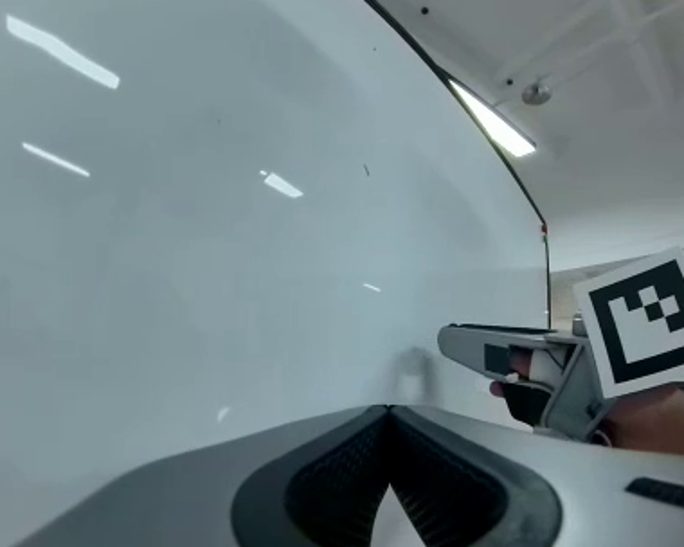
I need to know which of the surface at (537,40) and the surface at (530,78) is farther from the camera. The surface at (530,78)
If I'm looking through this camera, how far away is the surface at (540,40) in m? About 1.4 metres
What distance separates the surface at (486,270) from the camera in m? About 0.4 metres
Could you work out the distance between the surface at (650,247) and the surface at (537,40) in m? About 2.1 metres
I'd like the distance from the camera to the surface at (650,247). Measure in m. About 1.5 metres
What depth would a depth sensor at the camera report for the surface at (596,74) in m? About 1.3 metres
